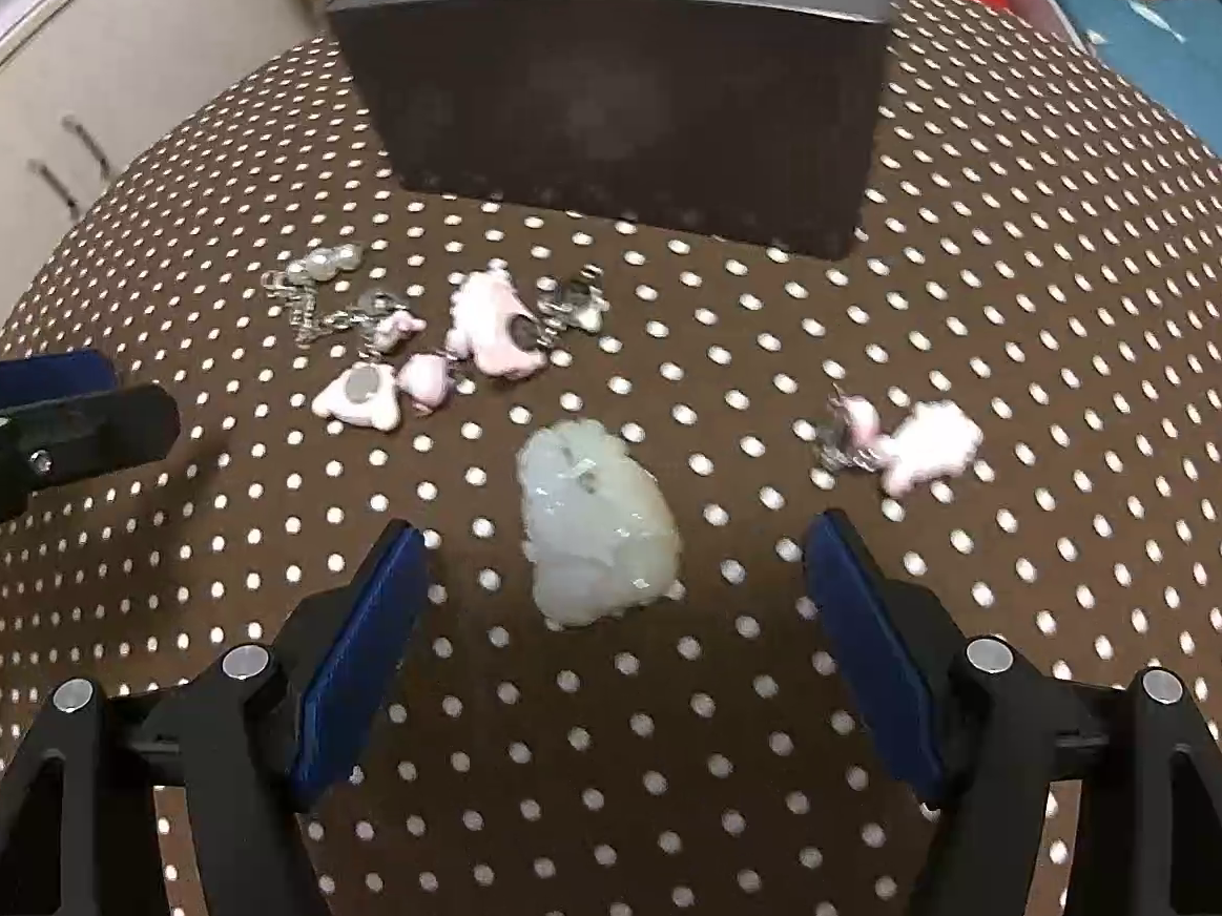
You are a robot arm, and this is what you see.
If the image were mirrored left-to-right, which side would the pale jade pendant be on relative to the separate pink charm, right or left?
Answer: Right.
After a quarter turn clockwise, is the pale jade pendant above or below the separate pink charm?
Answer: Above.
